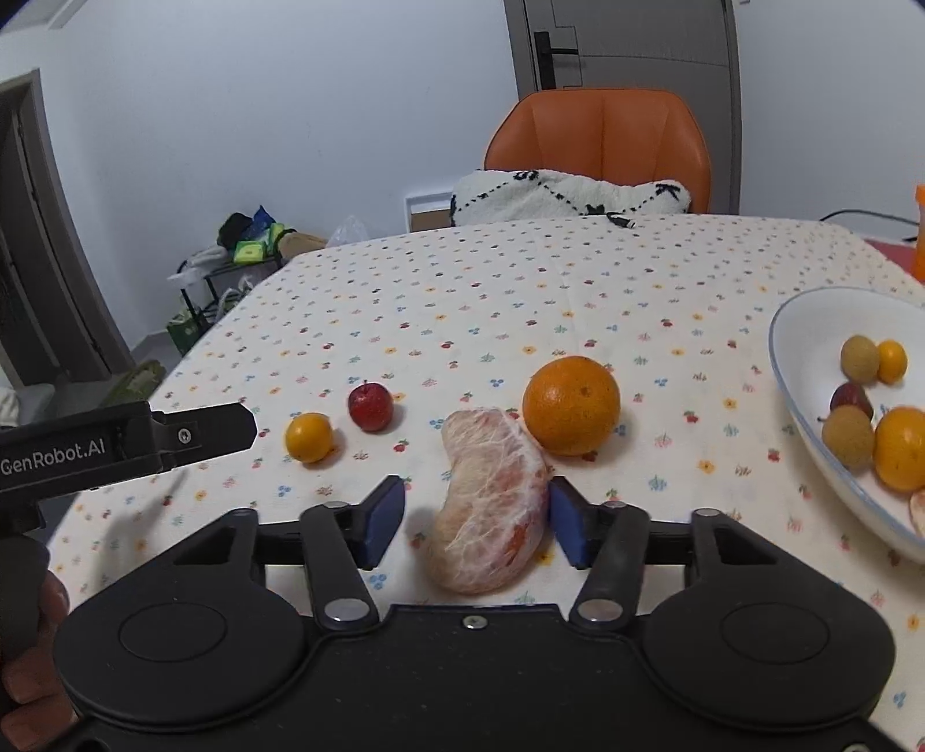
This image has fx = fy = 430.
Prompt: Confirm or deny: the small orange fruit at x=573, y=395 is wider than 1.2 in. Return JSON.
Response: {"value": true}

Prompt: Say the depth of the white plate at x=810, y=327. (Unit: inches) Return JSON.
Response: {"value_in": 7.5}

